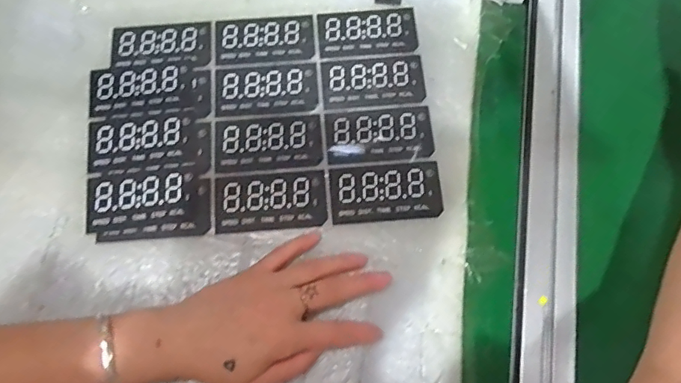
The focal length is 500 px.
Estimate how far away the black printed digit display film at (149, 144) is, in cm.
42.5
